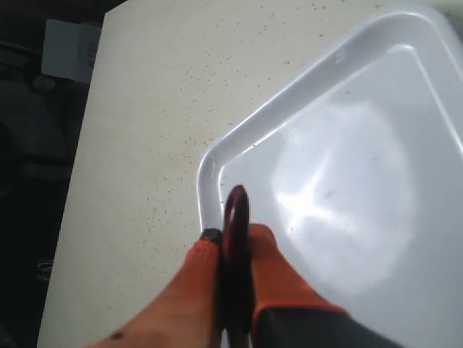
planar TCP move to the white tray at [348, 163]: right: 0.060 metres, up: 0.007 metres
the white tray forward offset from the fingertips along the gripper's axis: 0.070 metres
